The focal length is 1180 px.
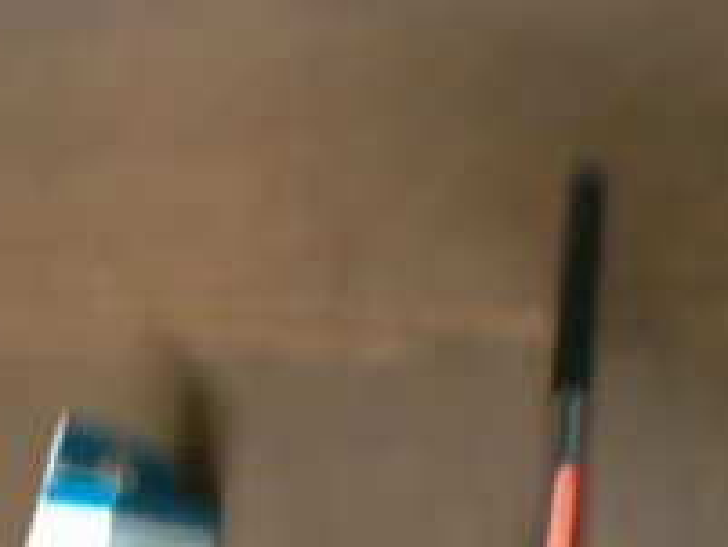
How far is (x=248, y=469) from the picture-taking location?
425mm

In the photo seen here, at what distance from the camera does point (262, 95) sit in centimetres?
47.3

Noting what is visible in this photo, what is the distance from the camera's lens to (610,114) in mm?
424

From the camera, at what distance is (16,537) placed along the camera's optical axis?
445 millimetres

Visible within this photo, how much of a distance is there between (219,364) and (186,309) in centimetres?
2.6

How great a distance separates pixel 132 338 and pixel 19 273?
5.6 centimetres

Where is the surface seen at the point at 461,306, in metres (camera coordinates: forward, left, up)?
(0.418, -0.035, -0.011)

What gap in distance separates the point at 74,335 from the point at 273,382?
80 millimetres

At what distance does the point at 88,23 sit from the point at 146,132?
0.06 metres

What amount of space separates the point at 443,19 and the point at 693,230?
0.434 ft

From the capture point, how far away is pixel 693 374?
1.258 feet

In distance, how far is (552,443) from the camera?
1.284ft

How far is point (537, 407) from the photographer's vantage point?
39.8 cm

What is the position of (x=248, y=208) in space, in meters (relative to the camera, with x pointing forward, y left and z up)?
(0.459, 0.040, 0.025)

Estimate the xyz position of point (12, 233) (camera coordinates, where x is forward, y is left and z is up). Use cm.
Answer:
(48.8, 12.8, 1.6)

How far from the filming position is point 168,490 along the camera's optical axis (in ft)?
1.30

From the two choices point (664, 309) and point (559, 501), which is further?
point (664, 309)

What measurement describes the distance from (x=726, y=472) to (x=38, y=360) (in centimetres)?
25.1

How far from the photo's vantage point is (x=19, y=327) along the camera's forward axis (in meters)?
0.47
